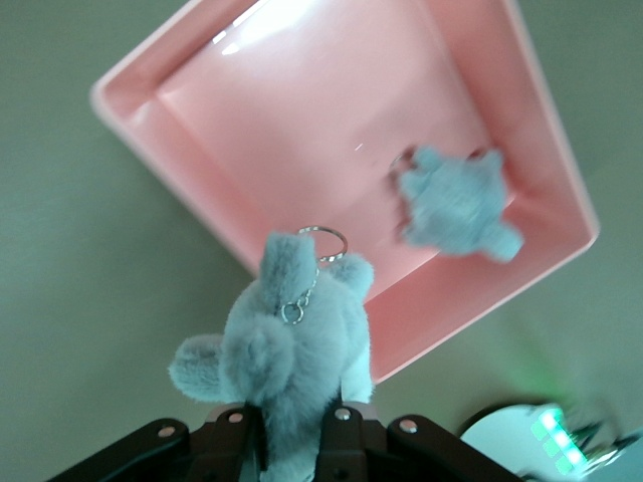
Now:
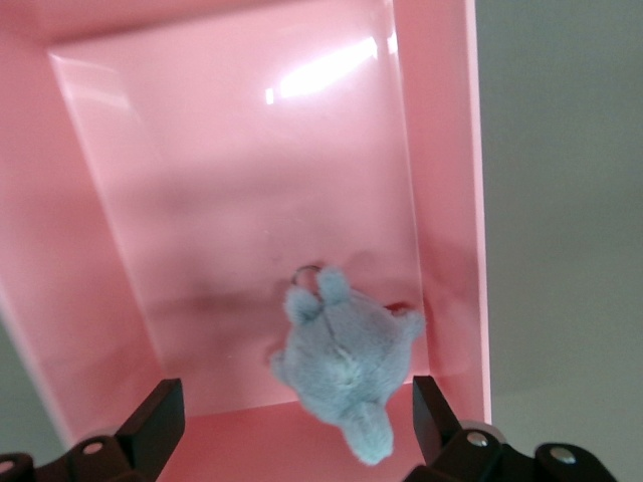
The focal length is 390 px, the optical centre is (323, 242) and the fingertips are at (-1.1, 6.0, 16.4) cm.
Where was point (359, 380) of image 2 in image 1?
[478, 209]
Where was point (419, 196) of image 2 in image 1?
[468, 71]
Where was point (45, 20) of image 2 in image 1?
[145, 72]
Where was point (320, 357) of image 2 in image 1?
[446, 208]
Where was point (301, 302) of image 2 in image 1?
[414, 179]
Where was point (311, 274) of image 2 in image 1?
[407, 160]
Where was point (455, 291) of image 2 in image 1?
[521, 117]
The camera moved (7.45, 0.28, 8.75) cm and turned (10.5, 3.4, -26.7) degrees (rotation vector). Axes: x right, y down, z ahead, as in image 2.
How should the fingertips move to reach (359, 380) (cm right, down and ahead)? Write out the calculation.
Same point in image 1: (478, 209)
Lens distortion: small
With the camera's turn undone = (478, 209) rotated by (-10.5, -3.4, 26.7) degrees = (437, 346)
Shift in x = 437 − 359 = 78 px
Pixels from centre = 437 − 323 = 114 px
Depth = (focal length × move right − pixels from centre × move ahead) ÷ shift = (390 × 7.45 − 114 × 8.75) ÷ 78 = (2905.5 − 997.5) ÷ 78 = 1908 ÷ 78 = 24.5 cm
Right of the camera = (x − centre x) × depth ÷ focal length = (359 − 323) × 24.5 ÷ 390 = 2.3 cm
Down from the camera = (y − centre y) × depth ÷ focal length = (380 − 242) × 24.5 ÷ 390 = 8.7 cm
From the fingertips = (right, down, depth) − fingertips = (2.3, 8.7, 24.5) − (-1.1, 6.0, 16.4) = (3.4, 2.7, 8.1) cm
Would the fingertips close on that exact spot? no
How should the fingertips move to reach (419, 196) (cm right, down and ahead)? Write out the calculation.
Same point in image 1: (468, 71)
Lens distortion: small
With the camera's turn undone = (468, 71) rotated by (-10.5, -3.4, 26.7) degrees = (478, 222)
Shift in x = 478 − 419 = 59 px
Pixels from centre = 478 − 323 = 155 px
Depth = (focal length × move right − pixels from centre × move ahead) ÷ shift = (390 × 7.45 − 155 × 8.75) ÷ 59 = (2905.5 − 1356.25) ÷ 59 = 1549.25 ÷ 59 = 26.3 cm
Right of the camera = (x − centre x) × depth ÷ focal length = (419 − 323) × 26.3 ÷ 390 = 6.5 cm
Down from the camera = (y − centre y) × depth ÷ focal length = (196 − 242) × 26.3 ÷ 390 = -3.1 cm
From the fingertips = (right, down, depth) − fingertips = (6.5, -3.1, 26.3) − (-1.1, 6.0, 16.4) = (7.6, -9.1, 9.9) cm
Would the fingertips close on that exact spot? no
